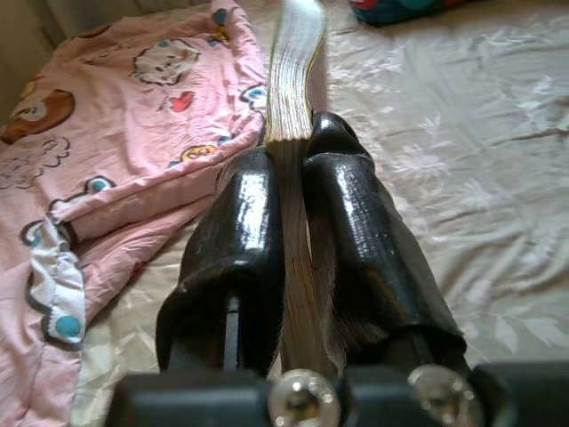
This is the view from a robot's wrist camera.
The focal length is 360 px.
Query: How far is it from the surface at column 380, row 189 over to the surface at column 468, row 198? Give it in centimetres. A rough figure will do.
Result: 53 centimetres
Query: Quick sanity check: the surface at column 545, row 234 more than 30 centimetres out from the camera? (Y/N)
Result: Y
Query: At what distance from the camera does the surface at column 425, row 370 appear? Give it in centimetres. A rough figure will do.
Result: 6 centimetres
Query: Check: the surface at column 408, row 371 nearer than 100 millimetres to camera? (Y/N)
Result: Y
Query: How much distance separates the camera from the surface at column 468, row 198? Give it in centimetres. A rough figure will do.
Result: 53 centimetres
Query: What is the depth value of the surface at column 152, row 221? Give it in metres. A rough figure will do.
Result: 0.54 metres
